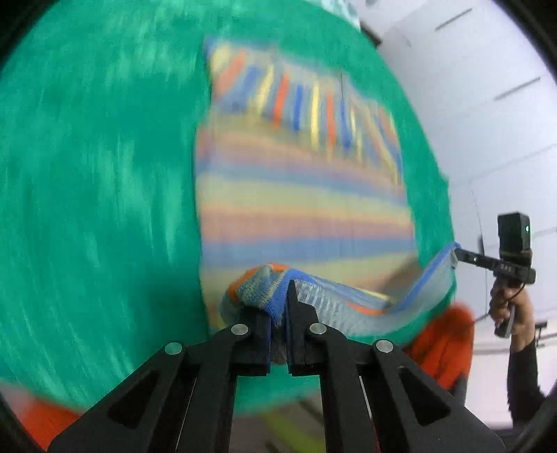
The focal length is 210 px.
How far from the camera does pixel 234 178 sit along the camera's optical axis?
0.20 meters

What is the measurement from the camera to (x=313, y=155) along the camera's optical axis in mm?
254

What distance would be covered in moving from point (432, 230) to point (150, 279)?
52.5 centimetres

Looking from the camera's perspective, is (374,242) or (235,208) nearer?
(235,208)

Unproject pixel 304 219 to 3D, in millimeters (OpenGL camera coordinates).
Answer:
(29, 13, -226)

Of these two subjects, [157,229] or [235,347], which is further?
[157,229]

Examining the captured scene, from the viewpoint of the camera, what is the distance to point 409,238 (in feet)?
1.09

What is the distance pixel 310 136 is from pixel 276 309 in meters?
0.23

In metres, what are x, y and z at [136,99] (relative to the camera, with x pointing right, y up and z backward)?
(-0.153, 0.144, -0.164)

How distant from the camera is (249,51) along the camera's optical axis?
0.25 m

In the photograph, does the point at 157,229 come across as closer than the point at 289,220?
Yes

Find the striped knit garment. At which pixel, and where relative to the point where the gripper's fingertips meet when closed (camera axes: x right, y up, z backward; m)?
[303,209], offset (0.029, 0.059, -0.098)

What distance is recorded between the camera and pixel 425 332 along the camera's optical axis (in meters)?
0.34

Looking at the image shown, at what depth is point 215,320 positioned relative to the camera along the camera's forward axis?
16.9cm

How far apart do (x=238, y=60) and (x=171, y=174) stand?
8.20 inches

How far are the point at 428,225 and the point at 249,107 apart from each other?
0.42 m

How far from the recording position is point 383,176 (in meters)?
0.33

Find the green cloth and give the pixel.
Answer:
(87,192)

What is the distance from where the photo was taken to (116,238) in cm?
14.3
